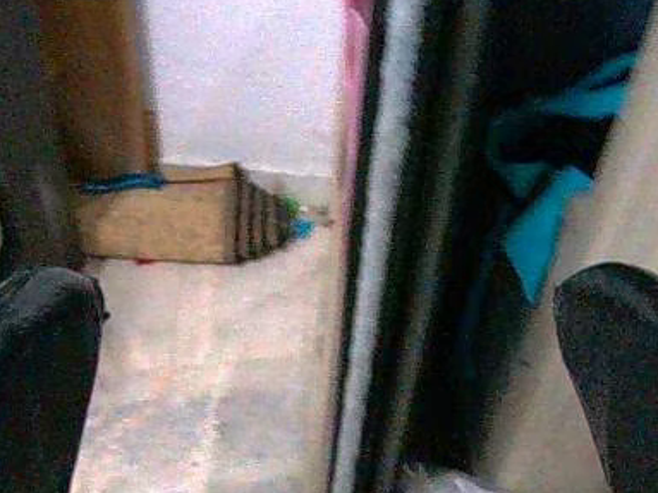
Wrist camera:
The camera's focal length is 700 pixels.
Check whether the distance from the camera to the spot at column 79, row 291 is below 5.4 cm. no
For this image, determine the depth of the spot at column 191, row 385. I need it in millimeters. 1082
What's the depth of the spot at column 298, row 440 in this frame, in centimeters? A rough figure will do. 101
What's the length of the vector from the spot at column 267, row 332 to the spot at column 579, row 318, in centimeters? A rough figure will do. 110
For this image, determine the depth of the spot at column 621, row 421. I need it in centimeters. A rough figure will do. 9
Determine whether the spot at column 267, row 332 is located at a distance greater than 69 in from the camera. no
